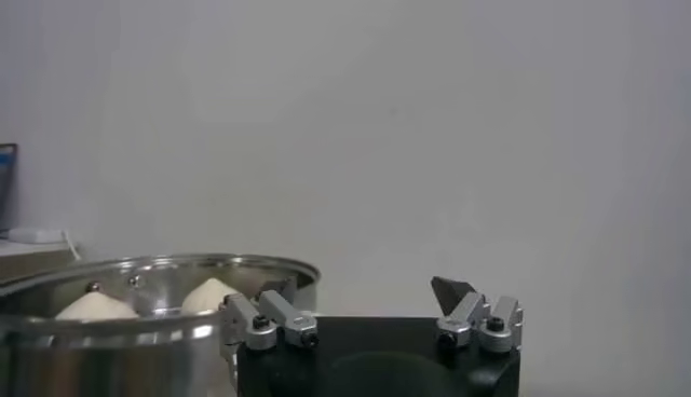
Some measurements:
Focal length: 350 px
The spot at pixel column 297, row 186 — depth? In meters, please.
0.663
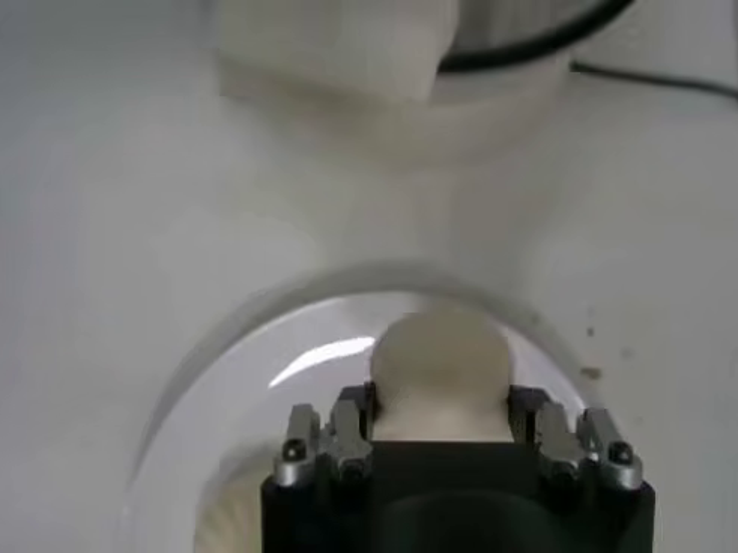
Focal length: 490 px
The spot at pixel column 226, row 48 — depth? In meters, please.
0.179
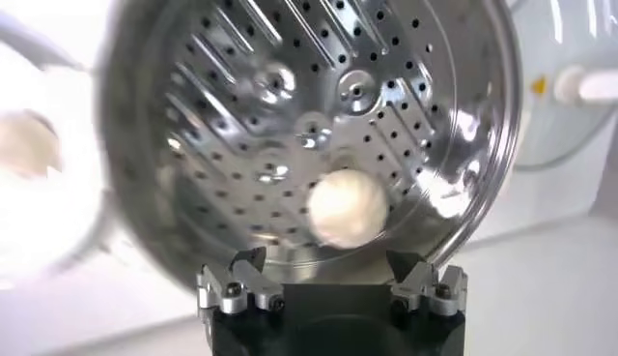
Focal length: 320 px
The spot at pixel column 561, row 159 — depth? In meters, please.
0.581
